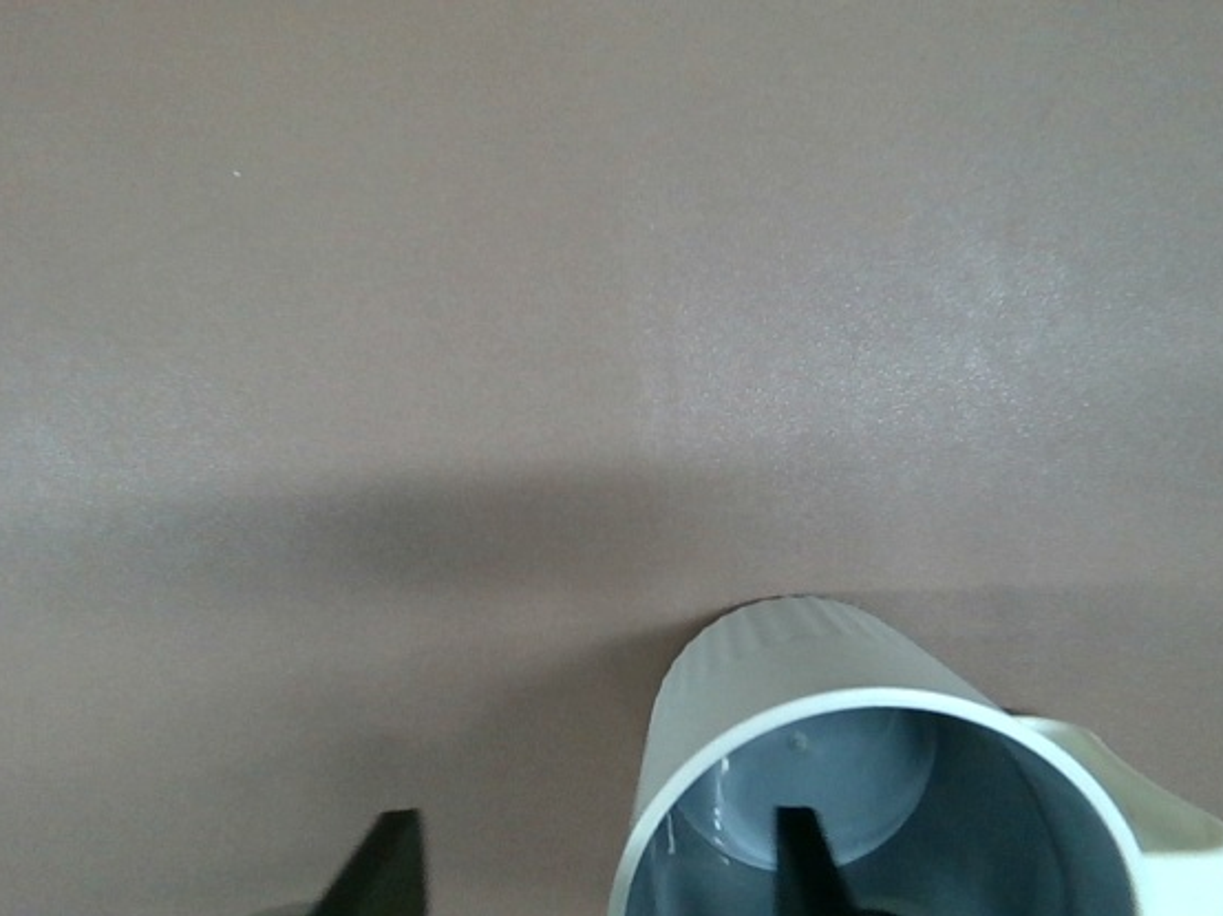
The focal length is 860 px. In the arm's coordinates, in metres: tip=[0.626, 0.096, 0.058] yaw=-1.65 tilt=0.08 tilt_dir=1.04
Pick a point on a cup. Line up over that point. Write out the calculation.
Cup: at (826, 694)
Going straight down, the gripper lands at: (626, 744)
Offset right in the picture ≈ 0.039 m
Offset up in the picture ≈ 0.037 m
Picture right, in the arm's axes = (cos(yaw), sin(yaw)) = (cos(-1.65), sin(-1.65)) = (-0.079, -0.997)
Picture up, in the arm's axes = (-sin(yaw), cos(yaw)) = (0.997, -0.079)
Move = offset right * picture right + offset up * picture up = 0.039 * (-0.079, -0.997) + 0.037 * (0.997, -0.079) = (0.034, -0.042) m
Target = tip + move = (0.626, 0.096) + (0.034, -0.042) = (0.660, 0.054) m
Length of the move = sqrt(0.034^2 + (-0.042)^2) = 0.054 m
Already lined up (within 0.02 m)? 0.054 >= 0.02, so no
